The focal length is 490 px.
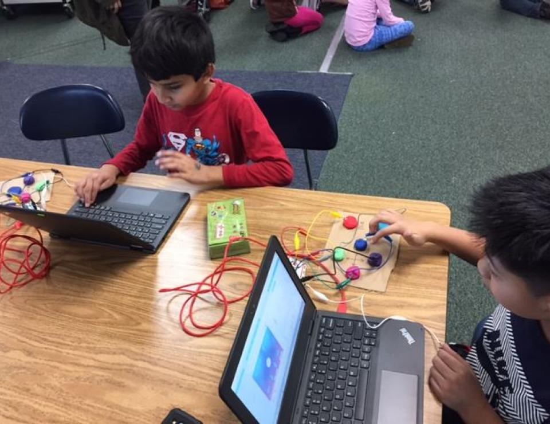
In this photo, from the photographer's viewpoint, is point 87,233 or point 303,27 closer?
point 87,233

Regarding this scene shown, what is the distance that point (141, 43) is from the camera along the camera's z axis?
1.26 metres

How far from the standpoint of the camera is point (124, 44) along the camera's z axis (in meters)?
2.68

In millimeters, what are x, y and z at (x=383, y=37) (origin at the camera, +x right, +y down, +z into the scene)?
(727, -1168, 3285)

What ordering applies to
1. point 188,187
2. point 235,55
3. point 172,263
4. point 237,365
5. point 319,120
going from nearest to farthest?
point 237,365
point 172,263
point 188,187
point 319,120
point 235,55

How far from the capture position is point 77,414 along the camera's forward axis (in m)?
0.85

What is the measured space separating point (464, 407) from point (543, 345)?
173 mm

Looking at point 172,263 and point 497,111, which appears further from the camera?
point 497,111

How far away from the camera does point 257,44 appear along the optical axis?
362 centimetres

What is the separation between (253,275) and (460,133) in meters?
1.88

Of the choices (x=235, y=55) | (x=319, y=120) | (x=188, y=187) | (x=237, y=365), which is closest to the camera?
(x=237, y=365)

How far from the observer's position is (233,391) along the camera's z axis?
66 centimetres

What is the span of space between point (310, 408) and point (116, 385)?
355 millimetres

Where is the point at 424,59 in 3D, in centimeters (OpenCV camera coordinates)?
(97, -99, 318)

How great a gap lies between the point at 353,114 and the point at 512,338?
6.79 ft

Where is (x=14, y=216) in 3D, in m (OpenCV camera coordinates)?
(-0.61, 0.01, 1.14)

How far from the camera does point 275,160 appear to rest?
1.33m

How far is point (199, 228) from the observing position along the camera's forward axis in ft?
3.87

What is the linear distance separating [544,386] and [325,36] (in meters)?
3.25

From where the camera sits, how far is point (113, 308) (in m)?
1.03

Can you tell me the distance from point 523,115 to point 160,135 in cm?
201

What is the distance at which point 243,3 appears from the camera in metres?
4.25

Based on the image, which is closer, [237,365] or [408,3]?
[237,365]
